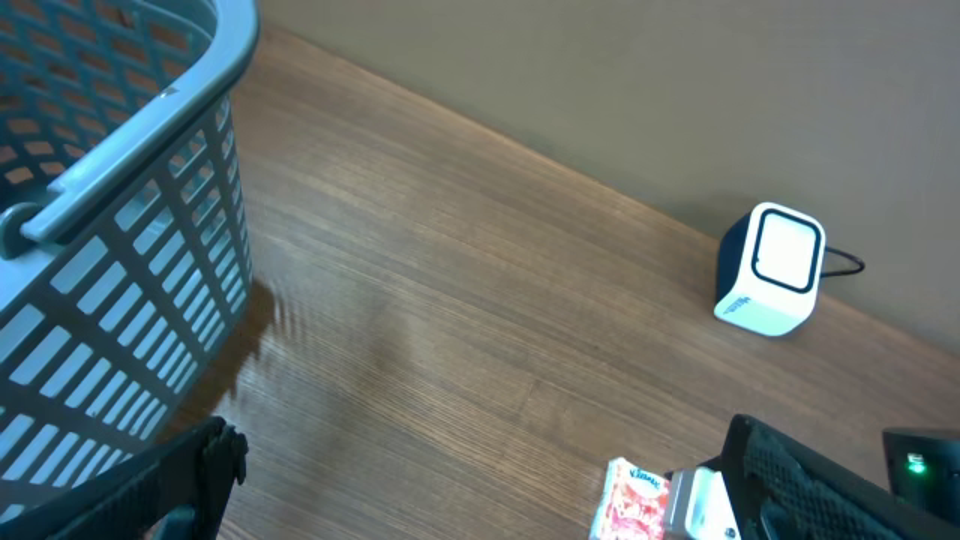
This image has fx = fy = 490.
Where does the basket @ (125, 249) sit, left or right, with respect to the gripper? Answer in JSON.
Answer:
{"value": "left"}
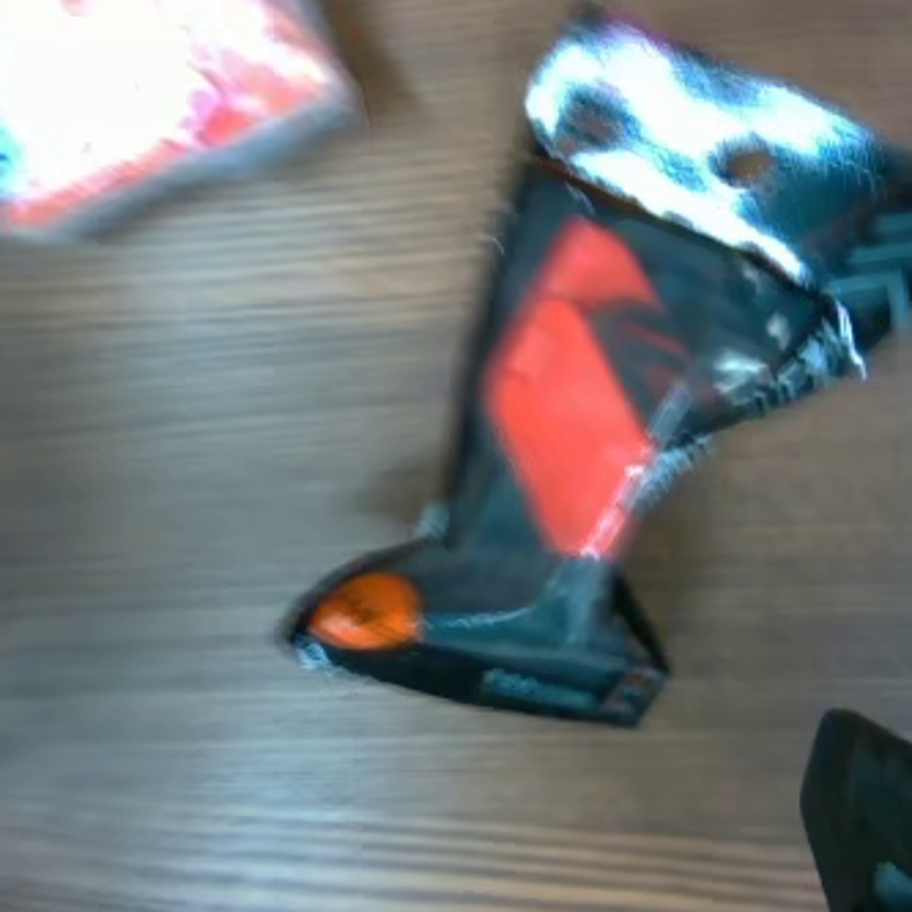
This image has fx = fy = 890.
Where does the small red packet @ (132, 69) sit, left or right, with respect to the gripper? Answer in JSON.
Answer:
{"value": "left"}
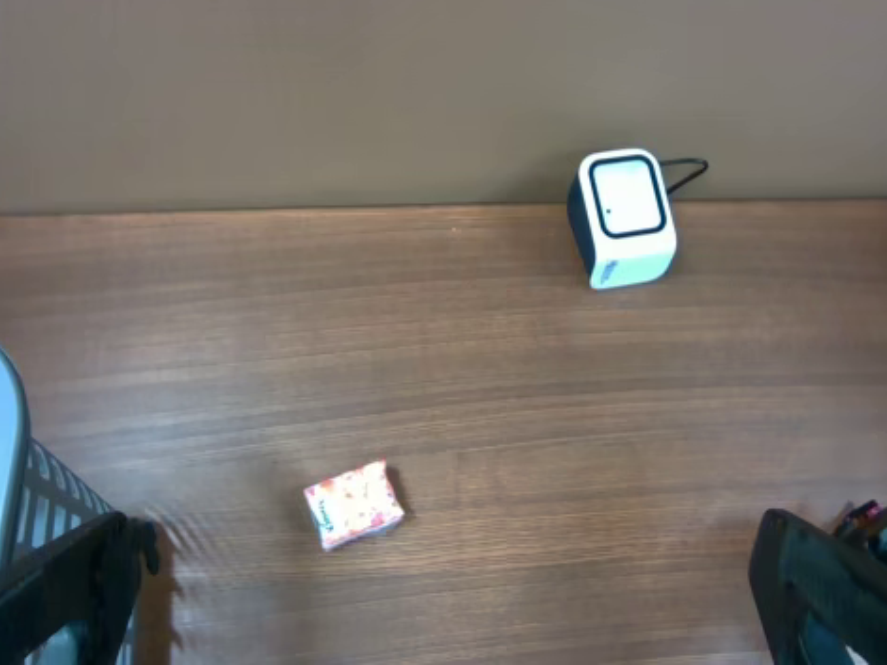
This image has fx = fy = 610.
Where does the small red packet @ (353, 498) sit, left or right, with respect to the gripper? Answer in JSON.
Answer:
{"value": "left"}
